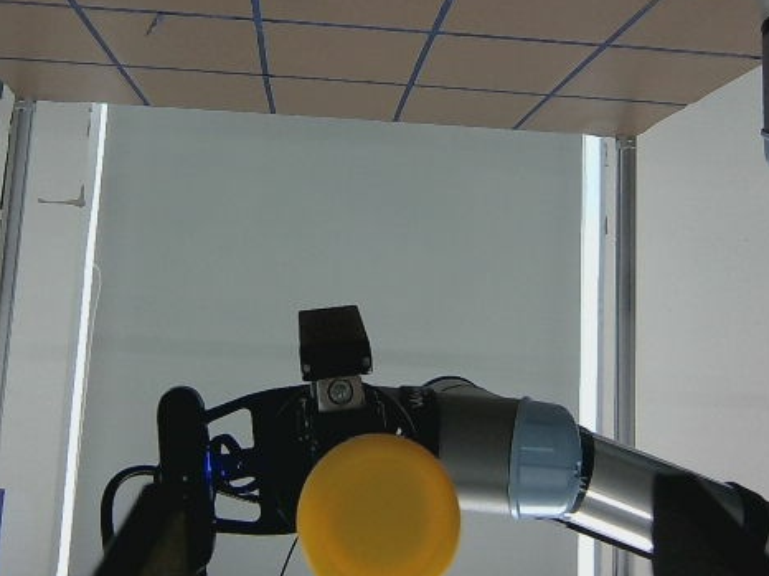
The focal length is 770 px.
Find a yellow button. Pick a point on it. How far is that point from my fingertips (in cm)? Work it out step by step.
Where the fingertips would meet: pixel (414, 495), depth: about 16.0 cm
Yellow button: pixel (378, 515), depth: about 18.5 cm
Ahead = object depth - fingertip depth = 18.5 - 16.0 = 2.5 cm
Right of the fingertips: about -0.7 cm
Down from the fingertips: about 1.4 cm
Straight-line distance = sqrt(ahead^2 + right^2 + down^2) = sqrt(2.5^2 + (-0.7)^2 + 1.4^2) = 2.9 cm
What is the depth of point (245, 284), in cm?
257.2
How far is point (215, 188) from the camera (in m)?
2.601
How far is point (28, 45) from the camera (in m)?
1.162
